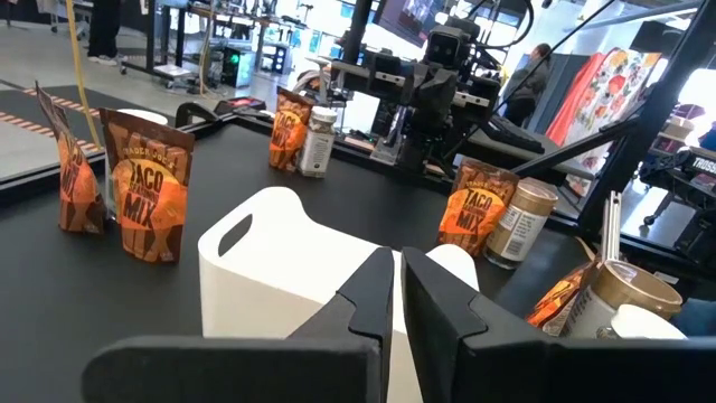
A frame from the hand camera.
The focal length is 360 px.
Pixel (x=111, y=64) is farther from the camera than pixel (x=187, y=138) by 394.5cm.
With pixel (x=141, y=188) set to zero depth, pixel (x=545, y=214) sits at 16.5cm.
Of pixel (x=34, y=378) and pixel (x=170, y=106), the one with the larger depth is pixel (x=170, y=106).
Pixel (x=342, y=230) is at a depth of 47.3cm.
